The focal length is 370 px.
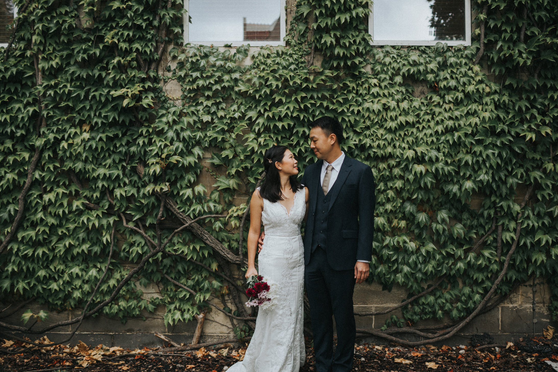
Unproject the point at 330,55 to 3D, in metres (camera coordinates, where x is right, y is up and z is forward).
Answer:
(0.61, 1.53, 4.28)

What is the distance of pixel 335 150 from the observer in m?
3.36

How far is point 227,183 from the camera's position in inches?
166

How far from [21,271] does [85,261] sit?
28.5 inches

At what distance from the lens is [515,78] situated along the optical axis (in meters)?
4.16

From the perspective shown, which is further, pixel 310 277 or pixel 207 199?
pixel 207 199

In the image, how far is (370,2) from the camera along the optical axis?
13.9 feet

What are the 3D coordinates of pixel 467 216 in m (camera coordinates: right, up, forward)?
(2.15, -0.35, 4.16)

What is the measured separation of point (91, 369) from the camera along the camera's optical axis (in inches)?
145

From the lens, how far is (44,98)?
4302 mm

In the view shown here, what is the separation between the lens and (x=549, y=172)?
411 cm

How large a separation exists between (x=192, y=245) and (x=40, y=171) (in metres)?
1.94

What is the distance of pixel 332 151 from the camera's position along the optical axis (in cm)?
334

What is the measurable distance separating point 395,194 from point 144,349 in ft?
10.9

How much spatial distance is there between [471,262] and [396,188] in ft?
3.84

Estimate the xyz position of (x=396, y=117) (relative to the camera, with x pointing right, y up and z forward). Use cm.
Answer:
(134, 78, 417)

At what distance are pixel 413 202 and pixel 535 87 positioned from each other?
6.23 feet

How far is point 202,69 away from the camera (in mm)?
4308

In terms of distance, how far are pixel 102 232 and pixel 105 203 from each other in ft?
1.11

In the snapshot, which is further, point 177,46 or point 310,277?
point 177,46
